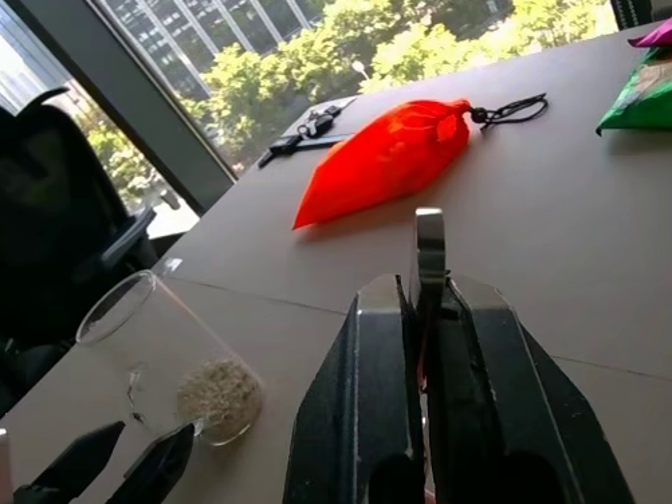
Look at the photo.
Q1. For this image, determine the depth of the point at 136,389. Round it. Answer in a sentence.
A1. In camera coordinates, the point at 136,389 has a depth of 14 inches.

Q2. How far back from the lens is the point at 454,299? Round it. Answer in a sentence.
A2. The camera sees the point at 454,299 at a depth of 3 inches.

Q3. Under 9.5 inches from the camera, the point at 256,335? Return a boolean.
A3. false

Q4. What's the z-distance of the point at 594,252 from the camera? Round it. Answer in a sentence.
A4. Along the camera's viewing axis, the point at 594,252 is 13 inches out.

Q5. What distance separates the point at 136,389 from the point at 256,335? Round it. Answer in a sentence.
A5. A straight line from the point at 136,389 to the point at 256,335 would be 5 inches long.

